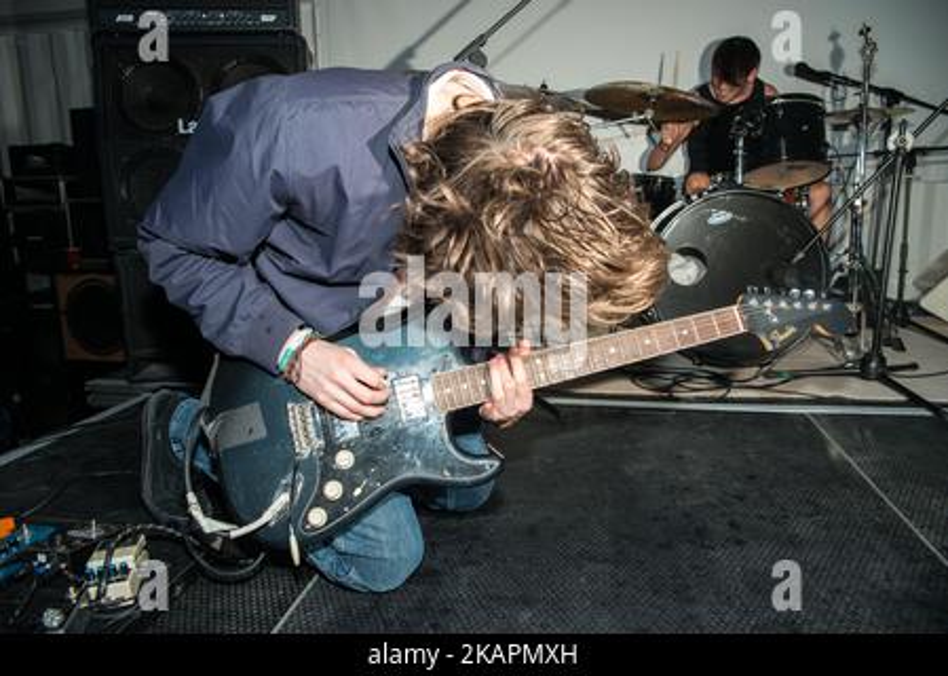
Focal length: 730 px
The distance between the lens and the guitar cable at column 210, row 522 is 113 centimeters.
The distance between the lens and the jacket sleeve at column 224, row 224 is 104 centimeters.
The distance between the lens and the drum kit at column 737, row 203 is 205 centimeters.
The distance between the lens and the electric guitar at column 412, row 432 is 110 centimeters.
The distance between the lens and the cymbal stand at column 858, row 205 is 234 centimeters.
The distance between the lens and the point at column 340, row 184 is 103 centimeters.
